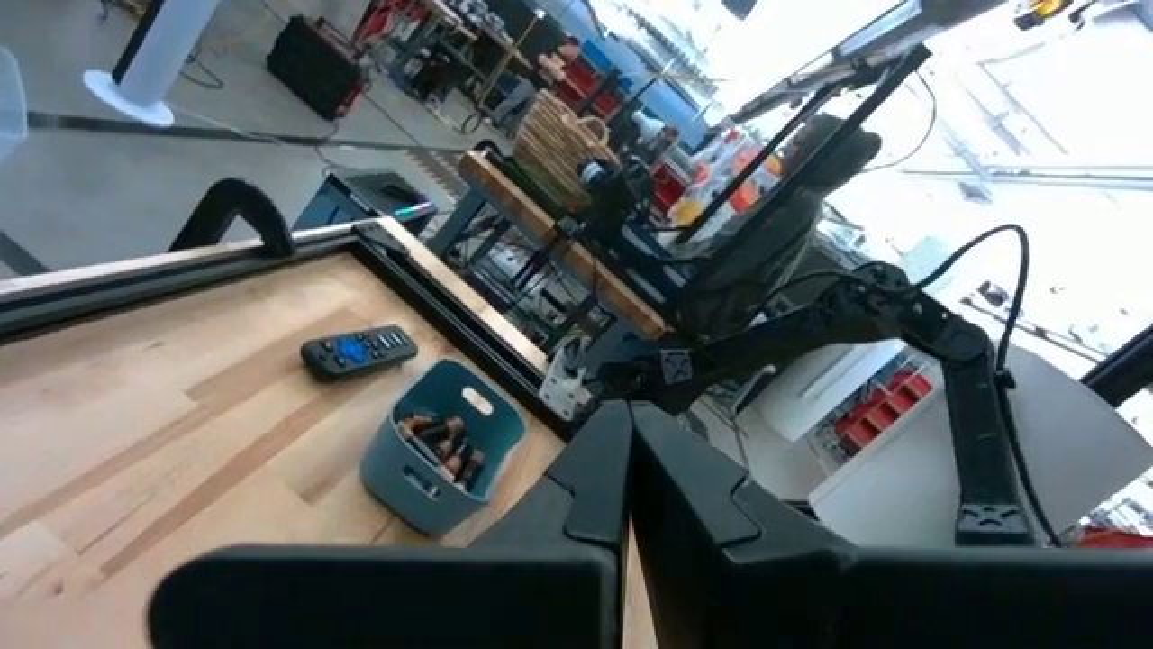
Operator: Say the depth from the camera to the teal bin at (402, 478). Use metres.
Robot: 0.410 metres.
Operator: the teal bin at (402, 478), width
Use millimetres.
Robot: 107 millimetres.
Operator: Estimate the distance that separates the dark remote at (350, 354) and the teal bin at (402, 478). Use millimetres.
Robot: 148 millimetres.
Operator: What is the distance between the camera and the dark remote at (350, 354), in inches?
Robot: 20.0 inches.
